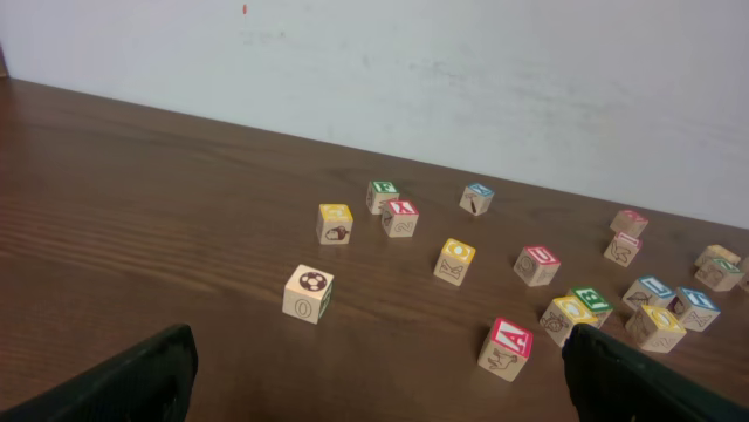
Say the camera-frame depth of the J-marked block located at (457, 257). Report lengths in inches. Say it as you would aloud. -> Fourteen inches.
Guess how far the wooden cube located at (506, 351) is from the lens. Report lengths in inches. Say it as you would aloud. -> Eleven inches.
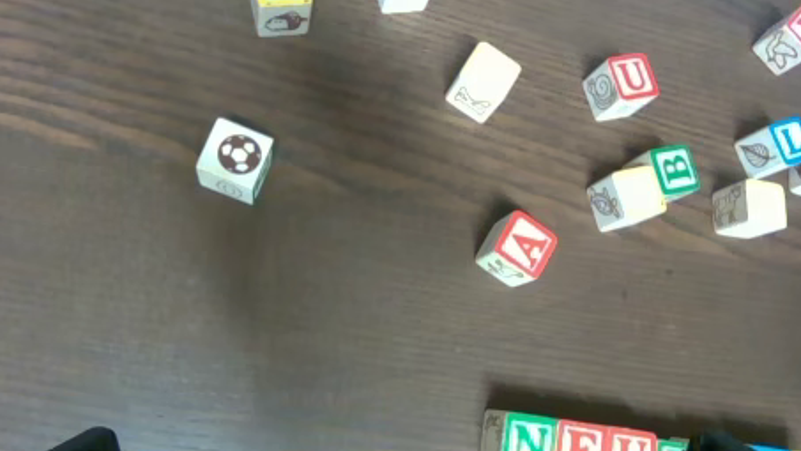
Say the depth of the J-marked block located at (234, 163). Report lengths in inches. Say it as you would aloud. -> Eleven inches.
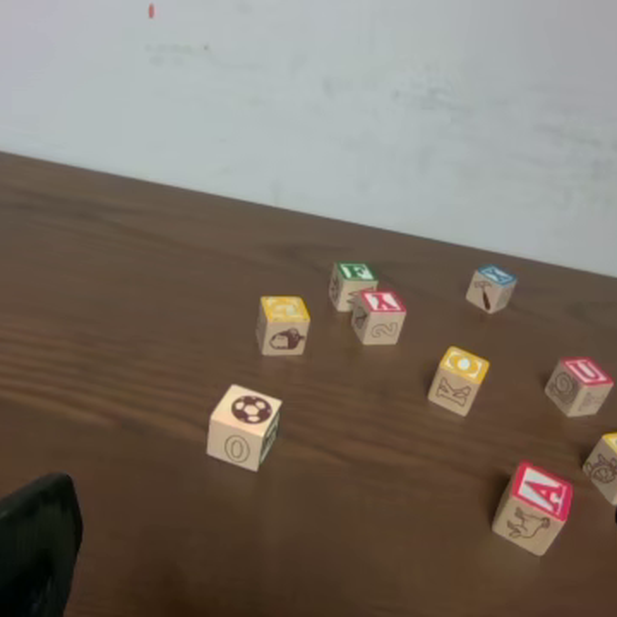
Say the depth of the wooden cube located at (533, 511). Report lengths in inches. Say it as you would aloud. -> Eleven inches.
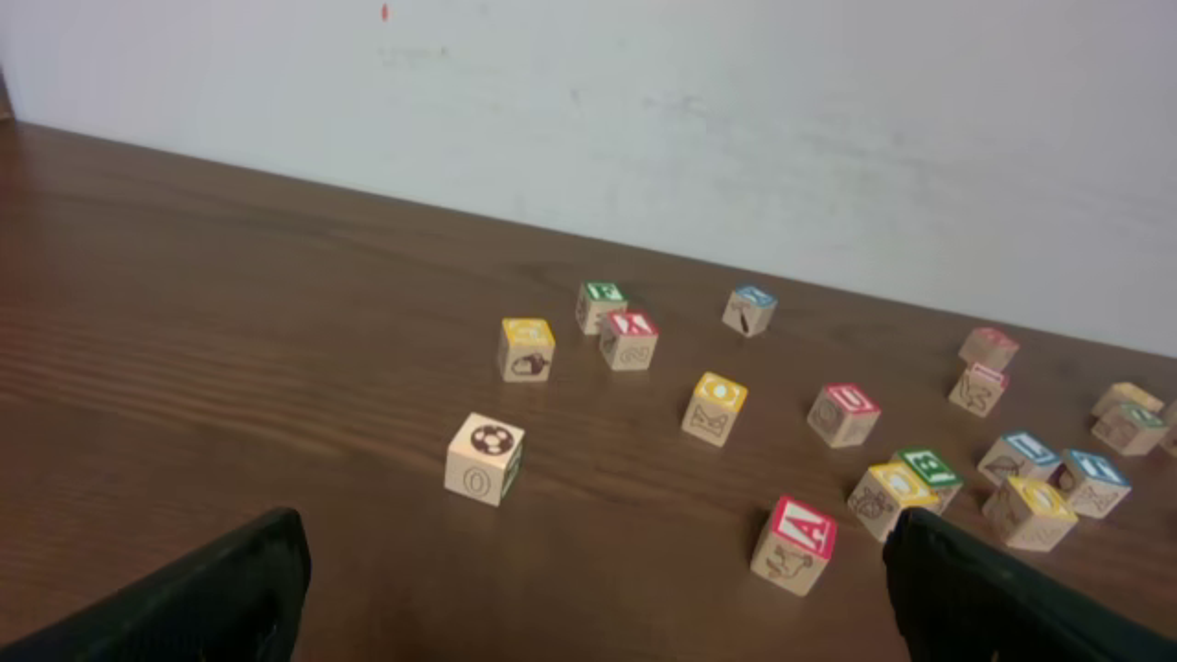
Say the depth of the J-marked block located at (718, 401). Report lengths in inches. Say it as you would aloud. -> Fifteen inches.
